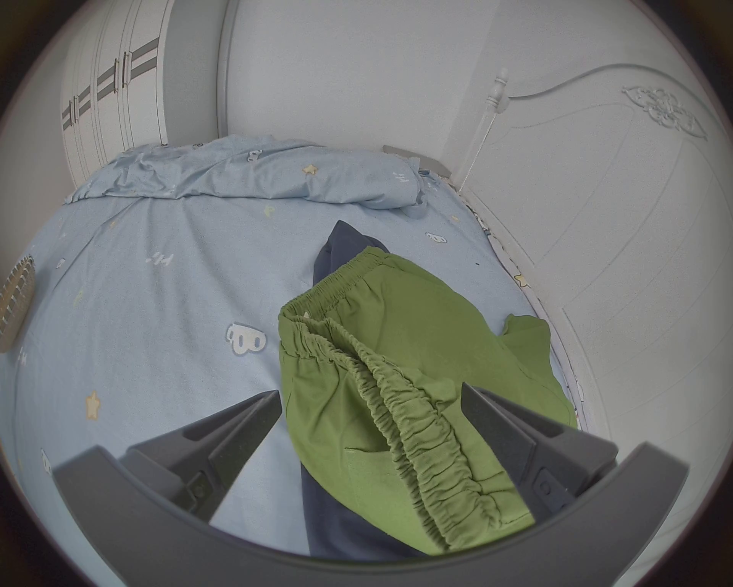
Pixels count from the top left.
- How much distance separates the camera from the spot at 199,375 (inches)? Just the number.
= 6.2
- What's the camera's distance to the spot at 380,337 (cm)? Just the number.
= 18.8
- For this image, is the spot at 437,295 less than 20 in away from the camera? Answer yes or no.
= yes
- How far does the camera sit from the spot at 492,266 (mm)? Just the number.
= 409
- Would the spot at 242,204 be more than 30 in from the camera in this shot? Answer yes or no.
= no
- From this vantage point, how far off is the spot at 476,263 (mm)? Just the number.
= 404
